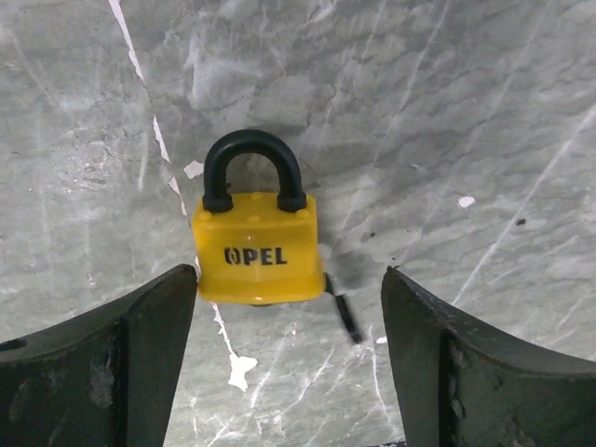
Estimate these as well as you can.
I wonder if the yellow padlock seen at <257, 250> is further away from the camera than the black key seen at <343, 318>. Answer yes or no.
no
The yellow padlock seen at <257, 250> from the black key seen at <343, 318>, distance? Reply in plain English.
The actual distance between the yellow padlock seen at <257, 250> and the black key seen at <343, 318> is close to 3 in.
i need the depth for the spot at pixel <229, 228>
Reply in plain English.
Along the camera's viewing axis, the spot at pixel <229, 228> is 6 in out.
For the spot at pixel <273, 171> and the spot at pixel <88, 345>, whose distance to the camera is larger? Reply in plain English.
In terms of distance to the camera, between the spot at pixel <273, 171> and the spot at pixel <88, 345> the larger belongs to the spot at pixel <273, 171>.
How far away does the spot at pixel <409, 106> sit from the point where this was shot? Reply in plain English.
The spot at pixel <409, 106> is at a depth of 6 in.
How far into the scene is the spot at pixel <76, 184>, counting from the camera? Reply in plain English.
Along the camera's viewing axis, the spot at pixel <76, 184> is 6 in out.
